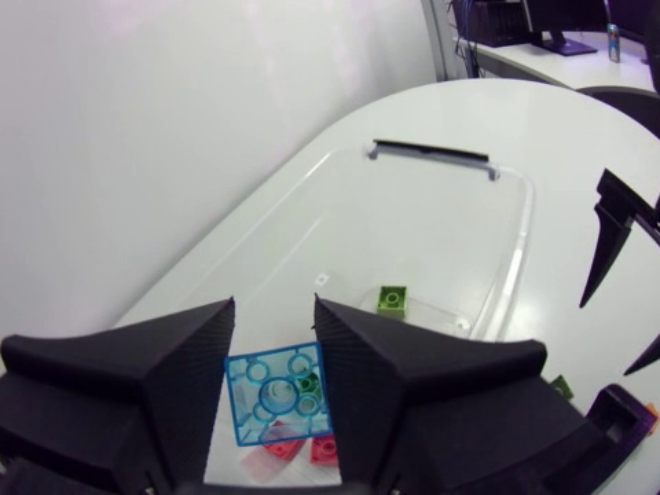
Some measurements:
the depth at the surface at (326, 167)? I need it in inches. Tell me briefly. That's 10.7 inches.
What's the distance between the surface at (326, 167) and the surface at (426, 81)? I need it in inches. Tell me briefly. It's about 49.6 inches.
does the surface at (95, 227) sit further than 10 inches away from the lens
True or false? True
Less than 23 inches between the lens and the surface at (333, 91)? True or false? False
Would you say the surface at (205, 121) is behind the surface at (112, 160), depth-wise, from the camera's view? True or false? True
